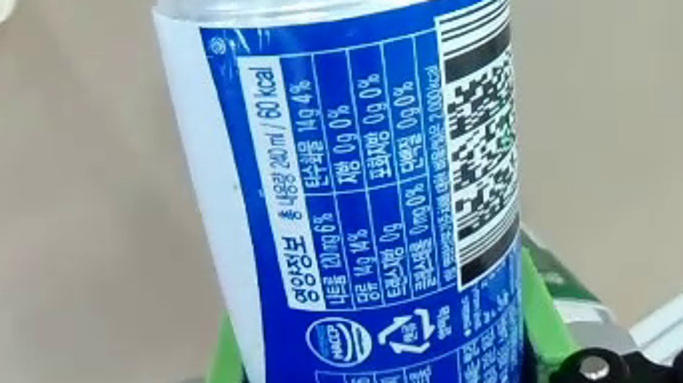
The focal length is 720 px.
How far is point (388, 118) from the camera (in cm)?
8.7
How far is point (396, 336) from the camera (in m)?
0.097
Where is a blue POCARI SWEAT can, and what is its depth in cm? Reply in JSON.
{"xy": [336, 54], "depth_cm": 8.3}
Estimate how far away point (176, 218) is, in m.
0.389
